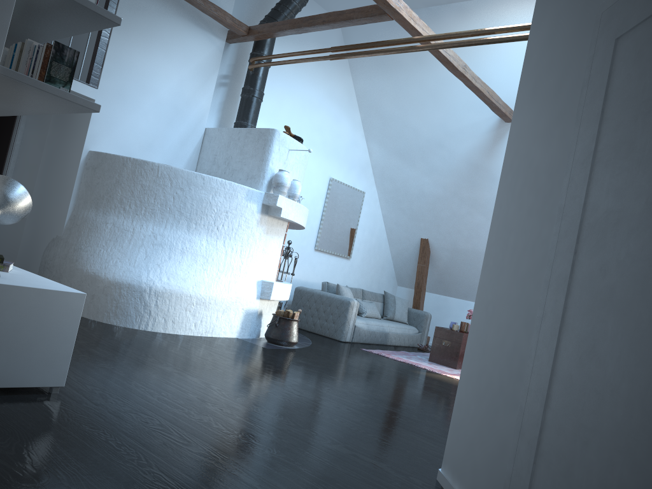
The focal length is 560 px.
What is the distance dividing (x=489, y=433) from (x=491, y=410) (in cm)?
9

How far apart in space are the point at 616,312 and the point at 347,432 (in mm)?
1958

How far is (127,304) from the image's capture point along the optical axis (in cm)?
515

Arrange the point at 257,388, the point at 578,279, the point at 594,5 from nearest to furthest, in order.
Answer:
the point at 578,279 < the point at 594,5 < the point at 257,388

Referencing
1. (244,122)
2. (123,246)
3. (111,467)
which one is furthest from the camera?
(244,122)

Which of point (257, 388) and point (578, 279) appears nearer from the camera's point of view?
point (578, 279)

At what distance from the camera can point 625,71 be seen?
1875 mm

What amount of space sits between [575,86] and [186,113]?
5.27m

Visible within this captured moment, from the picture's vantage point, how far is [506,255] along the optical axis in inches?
99.4

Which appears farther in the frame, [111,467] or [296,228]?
[296,228]

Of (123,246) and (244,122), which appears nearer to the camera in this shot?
(123,246)

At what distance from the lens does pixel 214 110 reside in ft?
23.7

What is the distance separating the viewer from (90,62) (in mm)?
5831

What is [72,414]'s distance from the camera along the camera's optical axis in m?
2.53

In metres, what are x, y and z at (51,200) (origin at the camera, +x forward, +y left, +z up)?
(6.04, 2.93, 0.47)

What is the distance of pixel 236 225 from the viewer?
595cm

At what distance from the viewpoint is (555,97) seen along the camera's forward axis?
238 cm

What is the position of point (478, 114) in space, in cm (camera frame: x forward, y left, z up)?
(815, -220, 187)

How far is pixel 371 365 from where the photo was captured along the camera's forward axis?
612 cm

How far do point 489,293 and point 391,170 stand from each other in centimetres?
725

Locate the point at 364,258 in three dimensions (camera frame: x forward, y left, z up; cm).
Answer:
(1014, -69, -25)

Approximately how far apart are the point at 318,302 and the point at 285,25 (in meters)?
3.76

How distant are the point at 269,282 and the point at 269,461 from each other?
3861 millimetres
